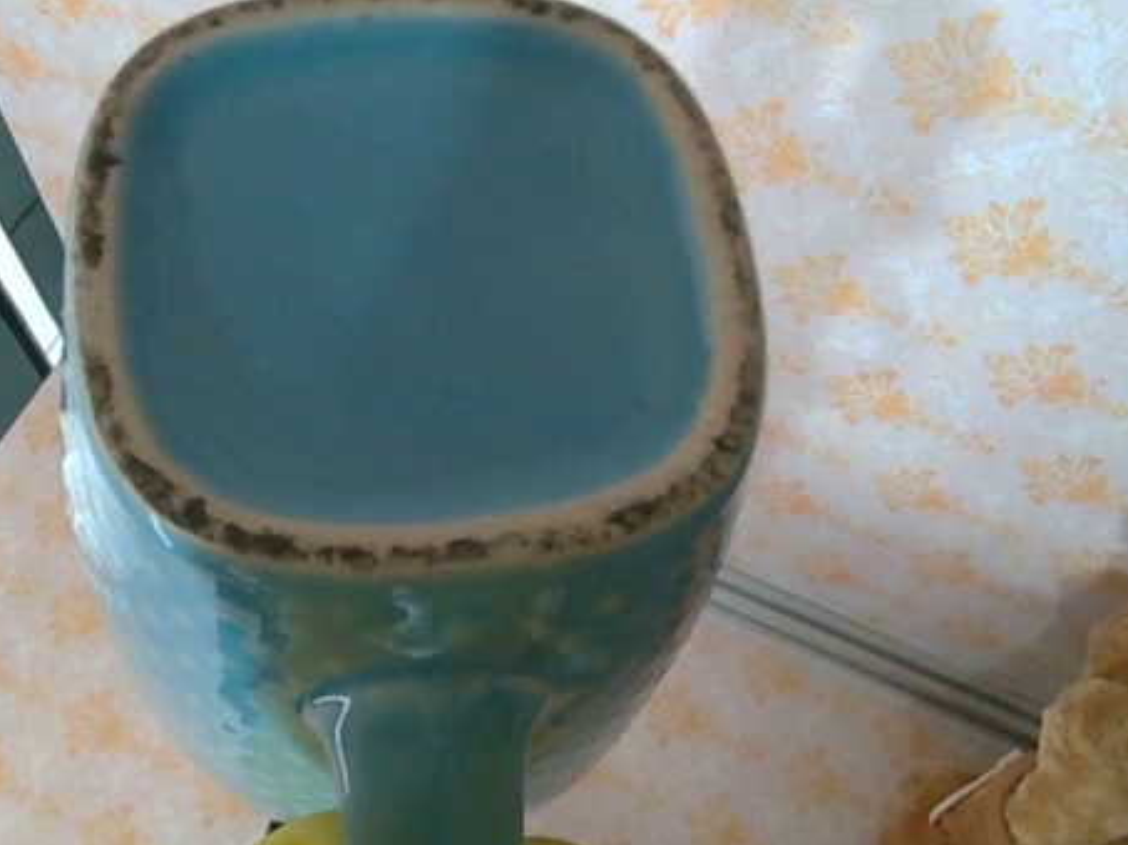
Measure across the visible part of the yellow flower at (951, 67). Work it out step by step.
True size ≈ 4.2 cm
Edge pixels: (939, 25), (966, 118)
Apparent size = √((966 - 939)² + (118 - 25)²) = 97 px
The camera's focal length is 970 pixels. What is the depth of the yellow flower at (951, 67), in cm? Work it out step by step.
Depth = focal length · true size / apparent size = 970 · 4.2 / 97 = 42.0 cm
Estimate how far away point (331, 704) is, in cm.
7.6
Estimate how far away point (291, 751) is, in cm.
8.5
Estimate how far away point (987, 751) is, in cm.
81.9
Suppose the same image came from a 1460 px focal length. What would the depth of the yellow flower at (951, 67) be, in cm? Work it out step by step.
Depth = focal length · true size / apparent size = 1460 · 4.2 / 97 = 63.2 cm
